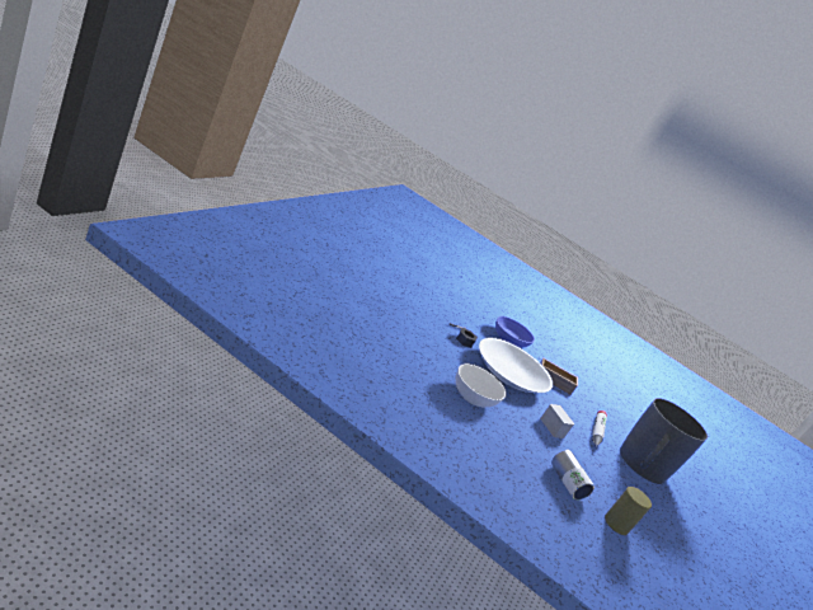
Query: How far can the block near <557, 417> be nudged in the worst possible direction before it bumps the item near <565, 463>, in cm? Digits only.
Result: 7.0
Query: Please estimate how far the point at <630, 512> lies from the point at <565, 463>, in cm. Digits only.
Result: 10.2
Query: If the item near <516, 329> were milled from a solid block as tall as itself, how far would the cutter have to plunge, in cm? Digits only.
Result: 1.9
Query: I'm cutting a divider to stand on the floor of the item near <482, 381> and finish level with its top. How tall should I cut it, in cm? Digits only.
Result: 2.9
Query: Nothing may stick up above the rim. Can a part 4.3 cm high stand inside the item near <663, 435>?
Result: Yep.
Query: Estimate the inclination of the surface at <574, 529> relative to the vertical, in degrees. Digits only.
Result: 90
